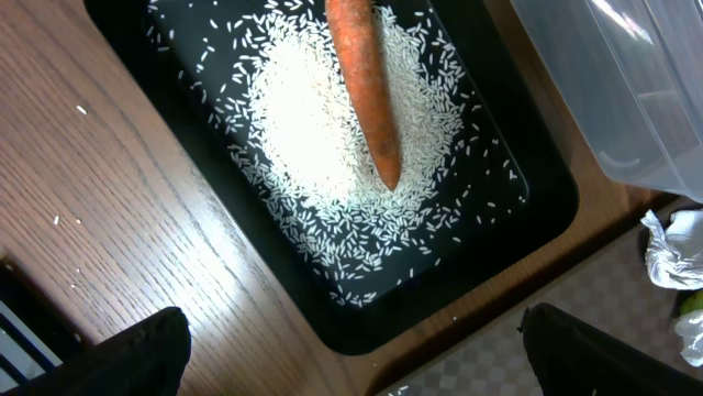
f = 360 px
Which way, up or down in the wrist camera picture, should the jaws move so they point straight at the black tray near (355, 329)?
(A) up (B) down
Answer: (B) down
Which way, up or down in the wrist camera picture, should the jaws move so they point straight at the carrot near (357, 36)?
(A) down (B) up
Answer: (B) up
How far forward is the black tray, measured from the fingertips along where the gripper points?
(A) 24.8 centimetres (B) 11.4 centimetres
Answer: (B) 11.4 centimetres
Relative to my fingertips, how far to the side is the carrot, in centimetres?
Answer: right 0.2 centimetres
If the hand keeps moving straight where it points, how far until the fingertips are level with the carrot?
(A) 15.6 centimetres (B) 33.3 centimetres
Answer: (A) 15.6 centimetres
